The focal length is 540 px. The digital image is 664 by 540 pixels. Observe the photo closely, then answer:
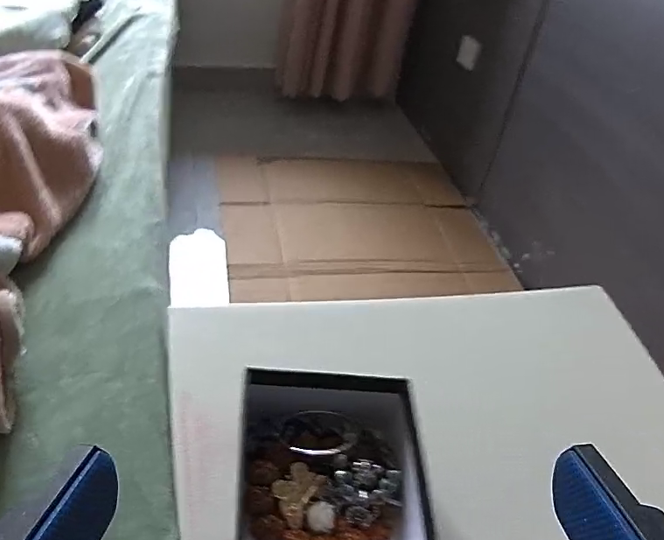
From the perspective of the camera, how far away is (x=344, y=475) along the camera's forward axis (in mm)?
299

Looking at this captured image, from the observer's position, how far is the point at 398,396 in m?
0.33

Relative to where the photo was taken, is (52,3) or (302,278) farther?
(302,278)

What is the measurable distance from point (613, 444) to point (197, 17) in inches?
66.76

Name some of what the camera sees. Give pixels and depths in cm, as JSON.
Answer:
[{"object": "pale table", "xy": [513, 358], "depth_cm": 43.8}, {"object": "bed", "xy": [101, 349], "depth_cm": 37.2}, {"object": "box", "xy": [332, 472], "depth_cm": 30.8}]

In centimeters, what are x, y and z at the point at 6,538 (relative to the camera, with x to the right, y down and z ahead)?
(-5.6, 4.5, 7.1)

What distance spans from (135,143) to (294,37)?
3.671 ft

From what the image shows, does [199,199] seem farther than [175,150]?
No

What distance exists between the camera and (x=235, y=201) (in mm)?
1308

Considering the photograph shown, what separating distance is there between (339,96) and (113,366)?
153.9 centimetres

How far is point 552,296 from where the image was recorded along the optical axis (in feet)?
1.66

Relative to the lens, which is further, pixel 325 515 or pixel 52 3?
pixel 52 3

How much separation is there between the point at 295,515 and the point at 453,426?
0.477ft

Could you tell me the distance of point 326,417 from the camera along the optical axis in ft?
1.12

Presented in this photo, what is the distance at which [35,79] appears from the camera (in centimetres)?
55.9

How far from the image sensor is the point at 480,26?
1343 millimetres

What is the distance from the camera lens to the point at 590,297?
51.5 cm

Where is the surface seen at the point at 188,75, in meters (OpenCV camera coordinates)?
(-0.484, -0.662, 1.703)
